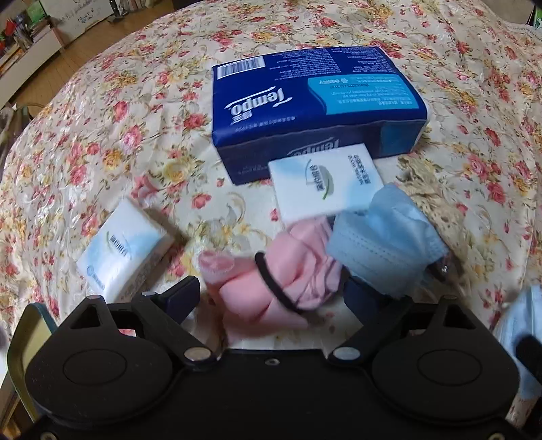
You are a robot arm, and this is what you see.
Input: What depth does the camera see the surface at (x=437, y=174) at?
Output: About 6.9 in.
Input: Does the surface at (x=474, y=280) sit beyond the 8.6 in mark from the camera?
Output: No.
Input: does the surface at (x=333, y=24) sit further than 4.7 in away from the lens
Output: Yes.
Input: Looking at this photo, would you say the surface at (x=170, y=172) is nearer to the camera than the surface at (x=291, y=19)?
Output: Yes.
Input: If you stretched a string from the surface at (x=437, y=174) straight to the surface at (x=291, y=19), how long would it be?
Output: About 11.3 in.
Input: What distance separates the surface at (x=274, y=99) from the surface at (x=309, y=207)?
Output: About 2.9 in.
